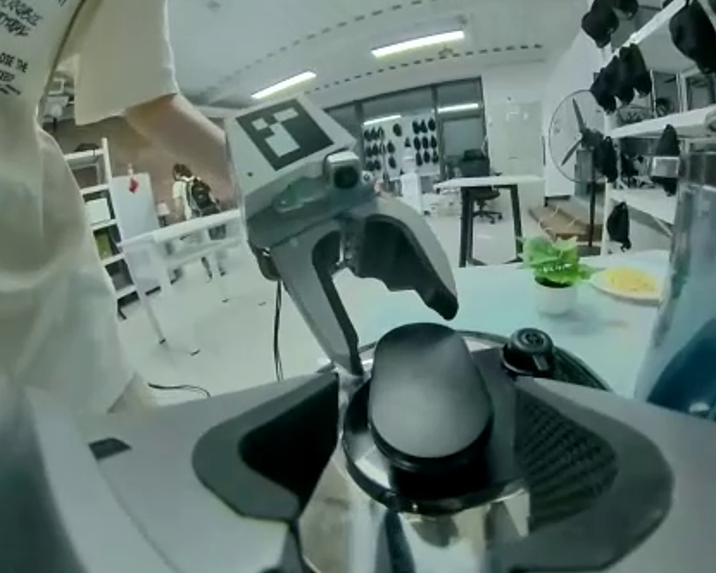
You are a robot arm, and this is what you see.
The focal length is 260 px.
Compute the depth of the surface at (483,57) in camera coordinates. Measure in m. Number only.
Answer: 3.048
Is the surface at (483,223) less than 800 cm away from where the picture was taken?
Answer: Yes
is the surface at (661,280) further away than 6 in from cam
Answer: Yes
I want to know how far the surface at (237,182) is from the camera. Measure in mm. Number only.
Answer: 161
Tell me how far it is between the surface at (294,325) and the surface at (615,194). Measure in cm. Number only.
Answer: 222.4
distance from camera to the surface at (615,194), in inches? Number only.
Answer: 38.3
